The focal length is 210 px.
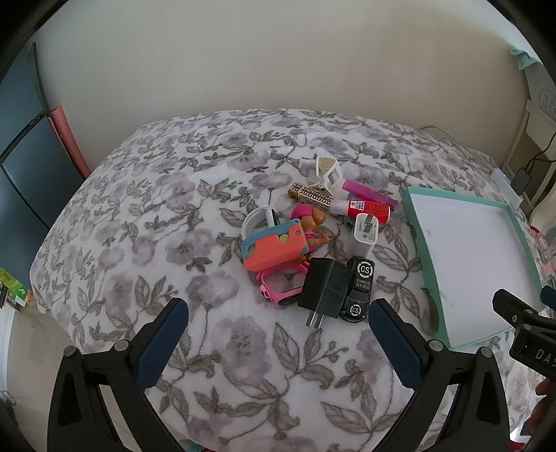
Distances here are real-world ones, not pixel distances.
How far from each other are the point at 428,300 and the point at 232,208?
0.297 meters

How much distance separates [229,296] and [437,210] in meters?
0.336

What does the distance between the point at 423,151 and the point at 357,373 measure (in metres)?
0.466

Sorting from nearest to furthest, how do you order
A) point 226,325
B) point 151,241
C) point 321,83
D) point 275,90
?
point 226,325 → point 151,241 → point 321,83 → point 275,90

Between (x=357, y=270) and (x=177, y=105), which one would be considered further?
(x=177, y=105)

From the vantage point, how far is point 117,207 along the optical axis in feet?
1.163

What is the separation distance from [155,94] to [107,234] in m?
0.595

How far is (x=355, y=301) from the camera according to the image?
201 millimetres

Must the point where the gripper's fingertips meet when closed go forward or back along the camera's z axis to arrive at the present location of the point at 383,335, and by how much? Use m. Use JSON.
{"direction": "back", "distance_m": 0.041}

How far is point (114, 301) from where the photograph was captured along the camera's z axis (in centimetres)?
23.4

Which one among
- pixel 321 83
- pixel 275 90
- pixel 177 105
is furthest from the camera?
pixel 177 105

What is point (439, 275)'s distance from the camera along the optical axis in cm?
21.6

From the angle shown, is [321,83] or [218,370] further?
[321,83]

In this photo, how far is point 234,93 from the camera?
538 mm

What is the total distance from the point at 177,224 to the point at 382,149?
408 mm

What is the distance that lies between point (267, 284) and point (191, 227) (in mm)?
145

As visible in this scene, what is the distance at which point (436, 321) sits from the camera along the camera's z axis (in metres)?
0.172

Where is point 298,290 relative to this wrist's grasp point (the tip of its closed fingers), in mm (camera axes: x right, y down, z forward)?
(22, 18, 84)

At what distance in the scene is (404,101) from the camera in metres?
0.420

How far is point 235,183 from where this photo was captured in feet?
1.136

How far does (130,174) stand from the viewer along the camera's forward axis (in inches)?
16.68

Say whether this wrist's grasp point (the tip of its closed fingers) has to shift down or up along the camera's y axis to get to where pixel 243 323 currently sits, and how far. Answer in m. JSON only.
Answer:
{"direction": "down", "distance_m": 0.055}

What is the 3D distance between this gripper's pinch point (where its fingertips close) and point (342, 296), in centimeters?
9.7

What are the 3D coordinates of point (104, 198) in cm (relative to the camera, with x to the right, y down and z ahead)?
(-41.7, -9.7, 38.4)

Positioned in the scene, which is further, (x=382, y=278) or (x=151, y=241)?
(x=151, y=241)

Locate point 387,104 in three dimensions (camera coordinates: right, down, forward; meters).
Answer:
(0.304, -0.371, 0.445)

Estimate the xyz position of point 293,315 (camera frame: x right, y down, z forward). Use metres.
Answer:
(0.017, 0.081, 0.216)
